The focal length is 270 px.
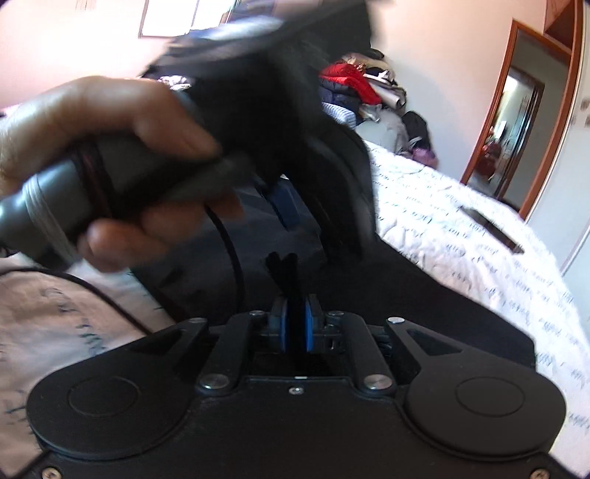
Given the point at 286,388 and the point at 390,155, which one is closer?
the point at 286,388

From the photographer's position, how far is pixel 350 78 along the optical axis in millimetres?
1894

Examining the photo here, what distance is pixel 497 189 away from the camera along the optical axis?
3253mm

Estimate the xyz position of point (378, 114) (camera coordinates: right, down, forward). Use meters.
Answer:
(0.690, -1.076, 2.130)

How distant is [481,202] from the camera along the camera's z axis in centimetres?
55.5

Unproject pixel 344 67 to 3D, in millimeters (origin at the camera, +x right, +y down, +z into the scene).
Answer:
(371, -1363, 1857)

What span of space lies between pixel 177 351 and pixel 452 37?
2.961 metres

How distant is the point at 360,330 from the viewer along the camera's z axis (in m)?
0.083

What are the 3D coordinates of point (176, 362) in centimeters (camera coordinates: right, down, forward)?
(-3.1, 3.1, 6.0)

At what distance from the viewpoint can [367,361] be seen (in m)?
0.065

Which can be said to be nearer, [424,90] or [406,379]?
[406,379]

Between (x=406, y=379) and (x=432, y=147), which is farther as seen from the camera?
(x=432, y=147)

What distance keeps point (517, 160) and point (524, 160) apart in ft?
0.410

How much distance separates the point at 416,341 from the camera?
79 mm

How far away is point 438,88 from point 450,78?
6.47 inches

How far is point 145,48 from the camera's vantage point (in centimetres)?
169.5

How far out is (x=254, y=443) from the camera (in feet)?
0.128

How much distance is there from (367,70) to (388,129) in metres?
0.578

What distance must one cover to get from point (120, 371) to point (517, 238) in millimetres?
606

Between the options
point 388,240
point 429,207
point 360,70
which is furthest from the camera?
point 360,70

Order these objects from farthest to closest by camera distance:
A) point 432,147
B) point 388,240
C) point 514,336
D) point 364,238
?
1. point 432,147
2. point 388,240
3. point 514,336
4. point 364,238

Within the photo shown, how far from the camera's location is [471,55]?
1.737 m

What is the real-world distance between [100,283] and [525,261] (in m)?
0.546
